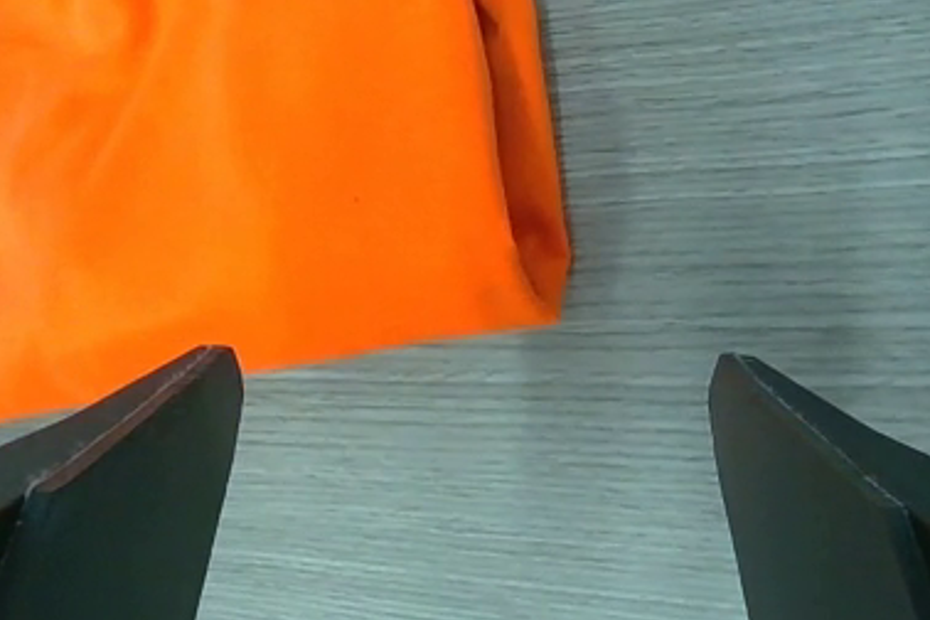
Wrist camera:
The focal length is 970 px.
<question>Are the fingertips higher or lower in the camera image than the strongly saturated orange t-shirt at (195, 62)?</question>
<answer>lower</answer>
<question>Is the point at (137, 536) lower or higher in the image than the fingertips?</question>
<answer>lower</answer>
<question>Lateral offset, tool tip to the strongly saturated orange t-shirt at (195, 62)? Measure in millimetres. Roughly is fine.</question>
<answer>78 mm to the left</answer>
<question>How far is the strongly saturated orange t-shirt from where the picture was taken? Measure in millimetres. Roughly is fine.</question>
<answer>about 266 mm</answer>
